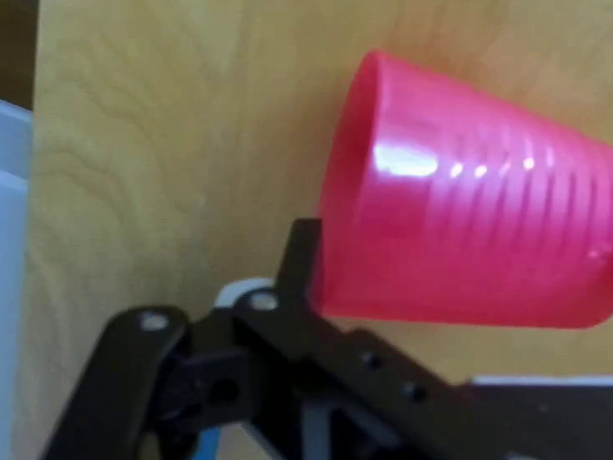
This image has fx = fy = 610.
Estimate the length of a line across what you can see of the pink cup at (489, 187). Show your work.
Actual size ≈ 6.3 cm
Edge pixels: (471, 324), (502, 101)
Size in the image = √((502 − 471)² + (324 − 101)²) = 225 px
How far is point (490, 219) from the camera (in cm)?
15.3
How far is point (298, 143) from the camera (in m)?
0.220
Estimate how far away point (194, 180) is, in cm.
23.1
